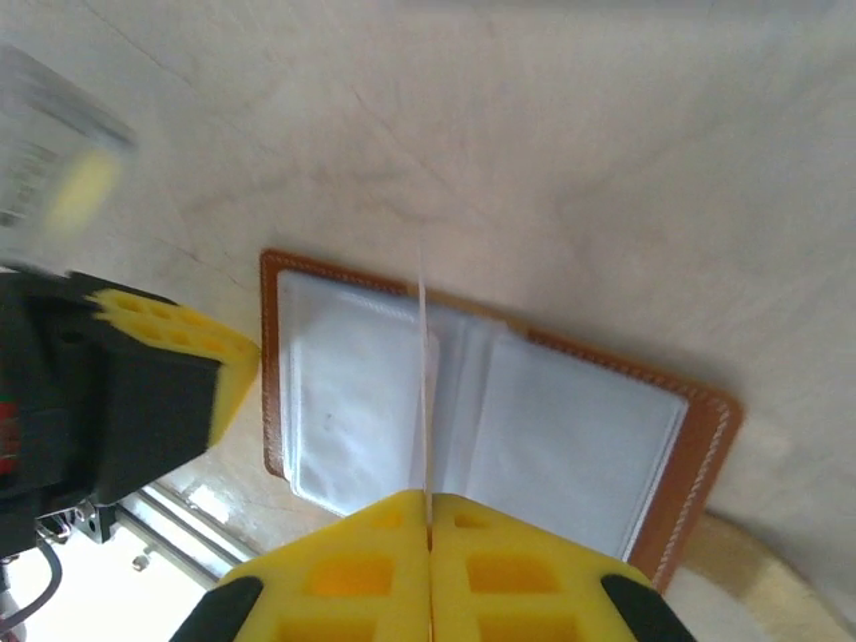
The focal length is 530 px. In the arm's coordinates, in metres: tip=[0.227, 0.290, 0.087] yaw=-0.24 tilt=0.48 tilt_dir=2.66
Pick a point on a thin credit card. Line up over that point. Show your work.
Thin credit card: pixel (425, 377)
Going straight down, the gripper lands at: (545, 360)
Gap right in the picture ~ -0.034 m
Gap up in the picture ~ -0.008 m
Picture right, in the arm's axes = (cos(yaw), sin(yaw)) = (cos(-0.24), sin(-0.24)) = (0.971, -0.238)
Picture up, in the arm's axes = (-sin(yaw), cos(yaw)) = (0.238, 0.971)
Move = gap right * picture right + gap up * picture up = -0.034 * (0.971, -0.238) + (-0.008) * (0.238, 0.971) = (-0.035, 0.000) m
Target = tip + move = (0.227, 0.290) + (-0.035, 0.000) = (0.192, 0.290) m
Length of the move = sqrt((-0.035)**2 + 0.000**2) = 0.035 m
Lined up to begin with (within 0.02 m)? 0.035 >= 0.02, so no
